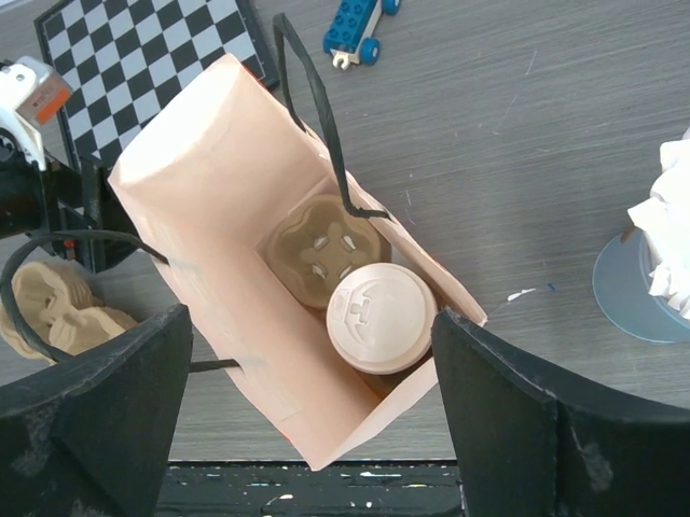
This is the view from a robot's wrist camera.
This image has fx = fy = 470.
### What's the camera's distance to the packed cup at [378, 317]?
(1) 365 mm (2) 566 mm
1

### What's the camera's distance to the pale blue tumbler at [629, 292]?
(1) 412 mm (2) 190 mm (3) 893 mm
1

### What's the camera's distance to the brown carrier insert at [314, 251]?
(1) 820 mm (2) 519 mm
2

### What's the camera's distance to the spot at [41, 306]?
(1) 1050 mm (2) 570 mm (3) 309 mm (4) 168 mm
2

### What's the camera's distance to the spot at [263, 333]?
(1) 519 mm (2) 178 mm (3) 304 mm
3

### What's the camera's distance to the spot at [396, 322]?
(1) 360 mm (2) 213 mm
1

